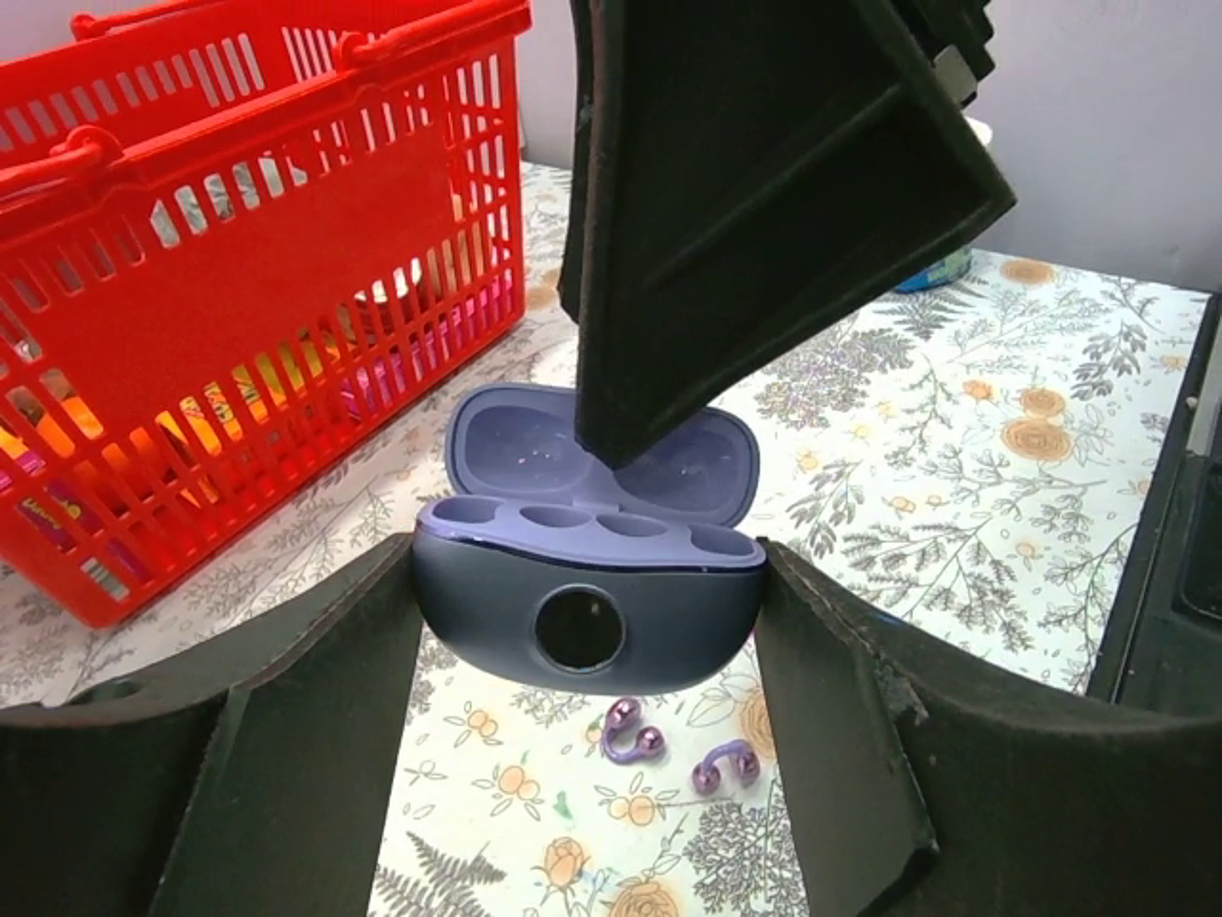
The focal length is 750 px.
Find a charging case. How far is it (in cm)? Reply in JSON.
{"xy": [569, 574], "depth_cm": 12.3}
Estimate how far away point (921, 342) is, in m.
0.55
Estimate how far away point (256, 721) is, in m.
0.07
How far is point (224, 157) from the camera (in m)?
0.35
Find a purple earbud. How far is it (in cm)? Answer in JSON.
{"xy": [707, 778], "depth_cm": 32.7}
